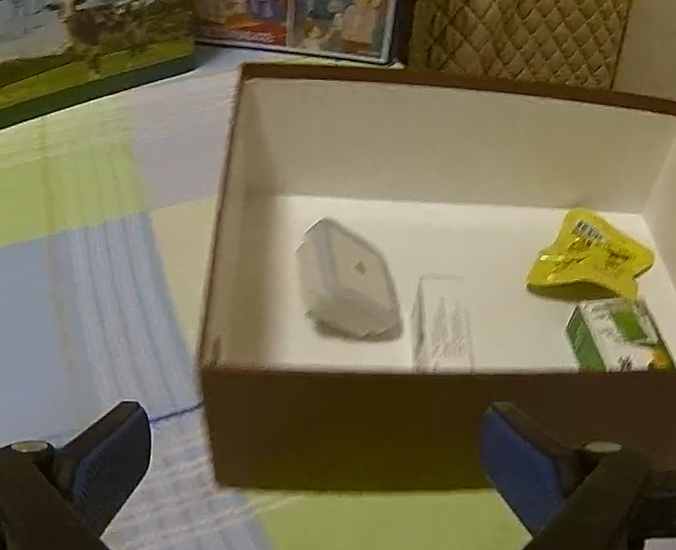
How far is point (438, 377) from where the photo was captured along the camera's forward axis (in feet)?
0.90

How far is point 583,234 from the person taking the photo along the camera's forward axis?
504 millimetres

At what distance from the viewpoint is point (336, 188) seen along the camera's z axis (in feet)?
1.68

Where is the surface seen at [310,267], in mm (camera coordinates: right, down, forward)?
(-17, -4, 406)

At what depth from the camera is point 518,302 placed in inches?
18.32

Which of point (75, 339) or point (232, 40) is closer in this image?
point (75, 339)

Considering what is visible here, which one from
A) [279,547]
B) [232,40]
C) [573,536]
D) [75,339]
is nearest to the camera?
[573,536]

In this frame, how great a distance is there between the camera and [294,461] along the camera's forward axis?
32.7cm

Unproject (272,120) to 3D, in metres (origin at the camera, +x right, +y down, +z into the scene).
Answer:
(-0.046, -0.109, 0.464)

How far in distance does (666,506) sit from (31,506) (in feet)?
0.29

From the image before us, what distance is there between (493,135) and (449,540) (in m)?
0.29

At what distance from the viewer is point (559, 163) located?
49.8cm

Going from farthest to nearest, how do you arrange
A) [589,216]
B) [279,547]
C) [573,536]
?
1. [589,216]
2. [279,547]
3. [573,536]

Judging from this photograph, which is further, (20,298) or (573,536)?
(20,298)

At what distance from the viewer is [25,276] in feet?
1.44

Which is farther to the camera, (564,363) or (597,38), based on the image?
(597,38)

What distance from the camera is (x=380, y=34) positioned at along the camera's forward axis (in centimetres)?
64.0

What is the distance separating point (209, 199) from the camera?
0.51 m

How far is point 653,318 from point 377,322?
191 mm

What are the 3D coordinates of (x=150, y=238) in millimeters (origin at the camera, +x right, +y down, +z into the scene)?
(-136, -27, 476)

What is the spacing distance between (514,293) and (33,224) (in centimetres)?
36.0

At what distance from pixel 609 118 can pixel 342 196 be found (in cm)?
21.5
